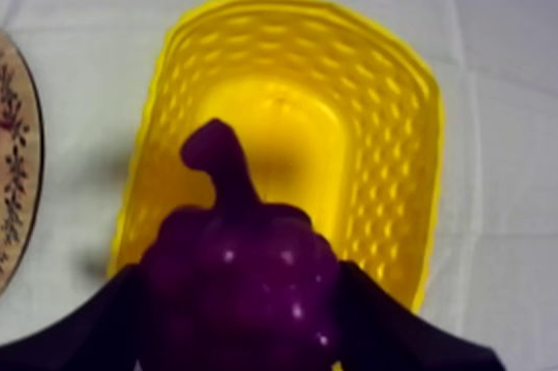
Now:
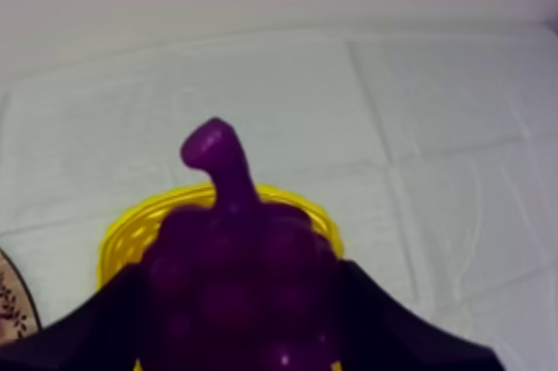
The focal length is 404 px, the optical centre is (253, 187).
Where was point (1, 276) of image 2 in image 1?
[9, 77]
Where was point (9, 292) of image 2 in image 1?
[15, 97]
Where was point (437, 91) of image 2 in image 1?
[525, 22]
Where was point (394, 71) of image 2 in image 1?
out of view
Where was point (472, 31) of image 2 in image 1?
out of view
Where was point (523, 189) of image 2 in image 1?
out of view
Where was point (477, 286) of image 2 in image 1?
[522, 226]
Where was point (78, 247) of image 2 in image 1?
[113, 57]
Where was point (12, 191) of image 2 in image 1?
out of view
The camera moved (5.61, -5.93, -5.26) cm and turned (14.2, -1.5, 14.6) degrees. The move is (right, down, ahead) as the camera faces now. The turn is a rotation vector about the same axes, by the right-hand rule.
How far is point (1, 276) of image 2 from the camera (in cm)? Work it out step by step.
In image 1: (9, 77)
Lens distortion: too large to triangulate
Depth by eye ≈ 35.0 cm
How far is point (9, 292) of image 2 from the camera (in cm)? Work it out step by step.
In image 1: (15, 97)
Lens distortion: too large to triangulate
Depth by eye ≈ 34.5 cm
